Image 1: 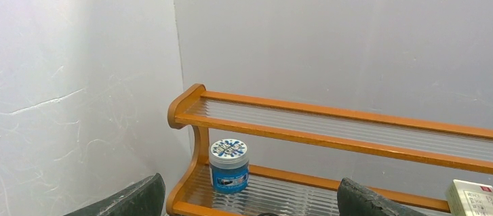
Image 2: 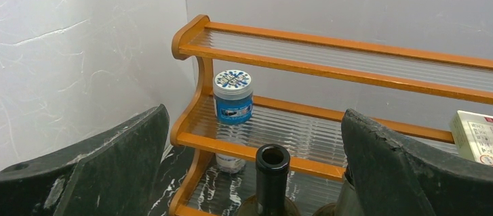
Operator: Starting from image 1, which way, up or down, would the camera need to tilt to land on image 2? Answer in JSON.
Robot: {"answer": "down"}
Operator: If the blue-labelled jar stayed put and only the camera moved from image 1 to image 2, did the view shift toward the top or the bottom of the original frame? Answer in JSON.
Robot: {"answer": "the bottom"}
